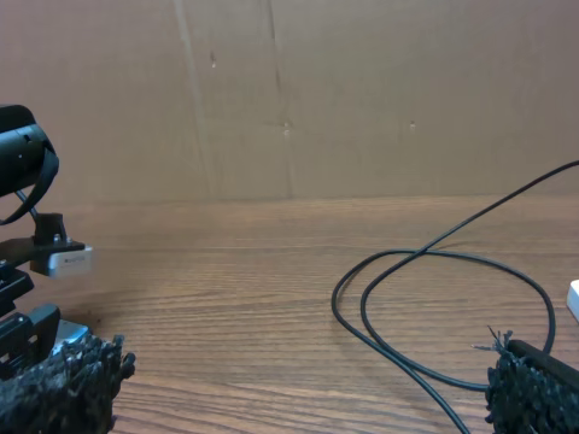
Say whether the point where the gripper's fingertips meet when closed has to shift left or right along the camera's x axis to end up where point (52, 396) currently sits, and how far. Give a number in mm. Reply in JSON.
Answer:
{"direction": "left", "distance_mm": 48}

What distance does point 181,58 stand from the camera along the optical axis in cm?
59.5

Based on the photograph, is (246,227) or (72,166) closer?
(246,227)

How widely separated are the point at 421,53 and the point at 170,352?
18.84 inches

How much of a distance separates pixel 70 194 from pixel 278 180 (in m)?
0.405

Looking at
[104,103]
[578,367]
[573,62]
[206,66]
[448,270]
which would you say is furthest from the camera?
[104,103]

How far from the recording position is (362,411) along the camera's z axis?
28.0cm

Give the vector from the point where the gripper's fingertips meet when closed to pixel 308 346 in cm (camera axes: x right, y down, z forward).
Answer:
(1.2, 8.0, 24.9)

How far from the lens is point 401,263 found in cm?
43.8

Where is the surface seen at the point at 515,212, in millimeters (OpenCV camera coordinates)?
(311, -6, 520)

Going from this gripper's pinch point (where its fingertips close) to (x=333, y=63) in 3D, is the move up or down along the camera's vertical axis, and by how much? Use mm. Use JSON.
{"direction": "up", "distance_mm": 253}

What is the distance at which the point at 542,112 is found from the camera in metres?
0.520

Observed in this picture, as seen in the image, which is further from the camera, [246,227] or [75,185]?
[75,185]

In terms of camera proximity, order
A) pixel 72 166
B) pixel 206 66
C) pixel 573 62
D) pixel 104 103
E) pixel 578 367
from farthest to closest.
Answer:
pixel 72 166 → pixel 104 103 → pixel 206 66 → pixel 573 62 → pixel 578 367

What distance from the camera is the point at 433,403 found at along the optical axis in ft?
0.904

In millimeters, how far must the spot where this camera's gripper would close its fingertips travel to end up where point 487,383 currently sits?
252

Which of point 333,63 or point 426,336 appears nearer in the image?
point 426,336

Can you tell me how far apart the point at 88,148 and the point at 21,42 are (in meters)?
0.185

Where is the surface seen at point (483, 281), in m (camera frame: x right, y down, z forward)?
(0.199, 0.067, 0.392)

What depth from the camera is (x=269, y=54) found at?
56.5 centimetres

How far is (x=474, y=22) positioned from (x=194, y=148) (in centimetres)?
45.2

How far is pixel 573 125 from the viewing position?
51.9 centimetres

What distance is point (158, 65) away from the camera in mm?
607

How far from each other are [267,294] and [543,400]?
1.168 feet

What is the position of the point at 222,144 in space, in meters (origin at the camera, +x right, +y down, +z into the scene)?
(-0.108, -0.118, 0.641)

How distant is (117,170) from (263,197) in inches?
10.52

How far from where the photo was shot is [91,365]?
0.278 feet
